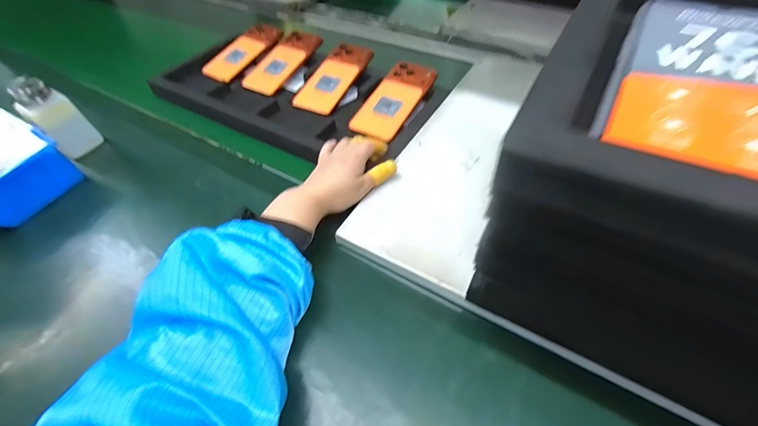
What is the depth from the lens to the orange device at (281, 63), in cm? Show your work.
Opposite edges: (310, 33), (252, 91)
Real size across the view ≈ 14.9 cm
Apparent size = √((310 − 252)² + (91 − 33)²) = 82 px
Focal length ≈ 340 px
Depth = focal length × real size ÷ apparent size = 340 × 14.9 ÷ 82 = 61.8 cm
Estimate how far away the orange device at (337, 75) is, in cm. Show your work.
Opposite edges: (359, 46), (307, 111)
Real size across the view ≈ 14.0 cm
Apparent size = √((359 − 307)² + (111 − 46)²) = 83 px
Depth = focal length × real size ÷ apparent size = 340 × 14.0 ÷ 83 = 57.3 cm
